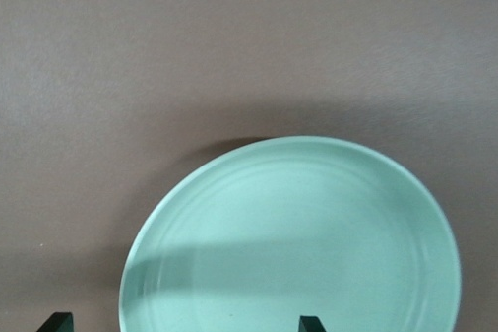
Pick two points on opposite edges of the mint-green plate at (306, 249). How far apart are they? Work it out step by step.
Actual span ≈ 19.5 cm
Edge pixels: (119, 317), (455, 241)
Span in the image = √((455 - 119)² + (317 - 241)²) = 344 px
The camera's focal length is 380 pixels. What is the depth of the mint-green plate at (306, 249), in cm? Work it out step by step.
Distance = focal length · actual span / span in the image = 380 · 19.5 / 344 = 21.5 cm
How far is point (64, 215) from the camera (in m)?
0.227
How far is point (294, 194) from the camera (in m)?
0.228
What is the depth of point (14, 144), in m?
0.216
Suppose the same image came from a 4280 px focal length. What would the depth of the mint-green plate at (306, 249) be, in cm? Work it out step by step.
Distance = focal length · actual span / span in the image = 4280 · 19.5 / 344 = 242.6 cm
